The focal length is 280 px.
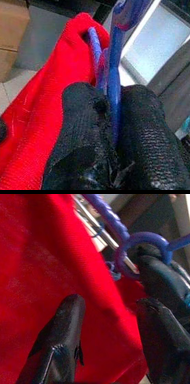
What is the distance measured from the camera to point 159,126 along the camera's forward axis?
0.07 m

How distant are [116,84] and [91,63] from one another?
5.0 centimetres

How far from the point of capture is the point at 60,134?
7.1 cm

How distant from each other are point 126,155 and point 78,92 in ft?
0.08

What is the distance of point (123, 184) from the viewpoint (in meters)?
0.06

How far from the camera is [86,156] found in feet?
0.20

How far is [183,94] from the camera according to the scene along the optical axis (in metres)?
1.18

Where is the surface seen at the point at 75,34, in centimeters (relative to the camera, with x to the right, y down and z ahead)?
(-1.0, -3.2, 14.4)

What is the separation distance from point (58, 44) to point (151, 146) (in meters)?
0.10

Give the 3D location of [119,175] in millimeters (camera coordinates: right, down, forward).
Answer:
(6, 18, 65)

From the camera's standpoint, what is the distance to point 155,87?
50.57 inches

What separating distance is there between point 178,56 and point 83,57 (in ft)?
3.79

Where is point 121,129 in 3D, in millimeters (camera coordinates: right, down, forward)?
(7, 9, 76)

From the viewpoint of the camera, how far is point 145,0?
0.06 metres

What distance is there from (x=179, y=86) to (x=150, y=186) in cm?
120.0

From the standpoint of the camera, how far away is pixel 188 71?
3.875 ft

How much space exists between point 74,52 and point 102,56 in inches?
1.00

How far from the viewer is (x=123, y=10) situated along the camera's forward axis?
71mm
